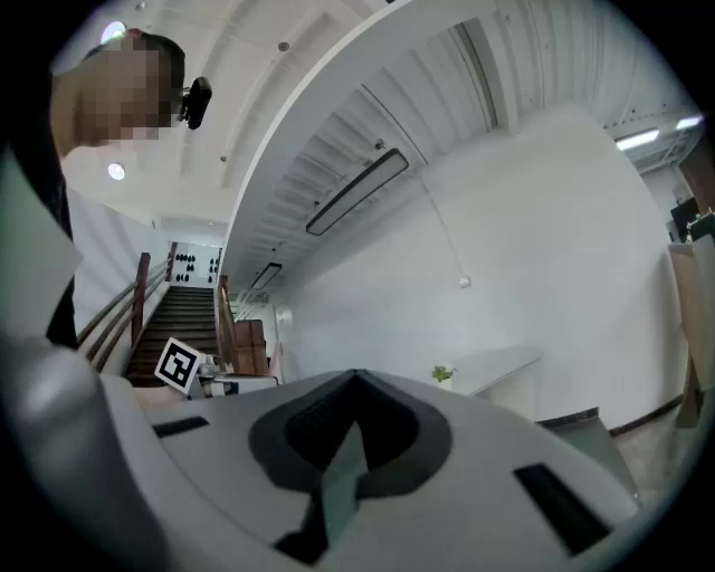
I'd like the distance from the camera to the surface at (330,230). 235.8 centimeters
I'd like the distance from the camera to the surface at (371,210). 198.2 centimeters
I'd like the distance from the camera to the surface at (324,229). 174.0 centimeters
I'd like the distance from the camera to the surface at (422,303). 149.2 centimeters
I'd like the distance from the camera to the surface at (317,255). 268.3 centimeters
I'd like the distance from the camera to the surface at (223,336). 209.4 centimeters
